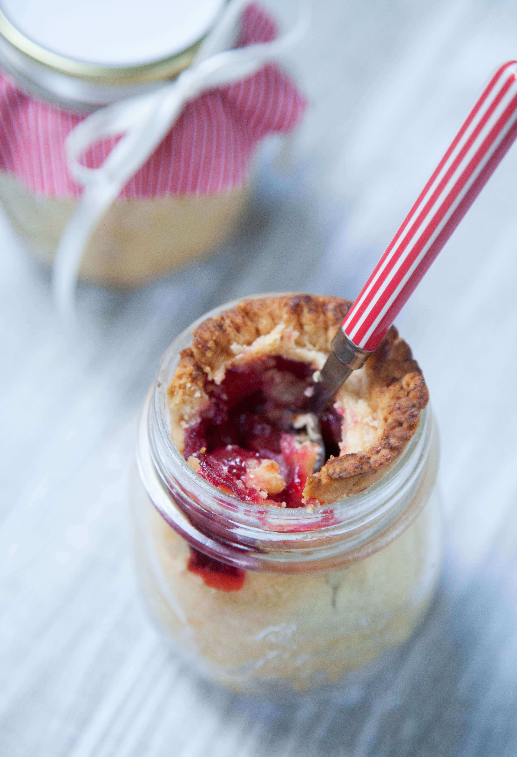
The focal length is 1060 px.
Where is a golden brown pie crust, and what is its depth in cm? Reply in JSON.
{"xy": [311, 347], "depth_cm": 27.9}
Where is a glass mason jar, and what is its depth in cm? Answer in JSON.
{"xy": [282, 563], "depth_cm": 26.5}
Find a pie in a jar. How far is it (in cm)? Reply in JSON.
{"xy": [272, 403], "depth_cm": 29.3}
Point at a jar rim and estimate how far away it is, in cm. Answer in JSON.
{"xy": [256, 517], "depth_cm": 25.2}
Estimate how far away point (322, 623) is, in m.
0.287
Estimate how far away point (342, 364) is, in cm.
26.2
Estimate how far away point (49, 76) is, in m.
0.343
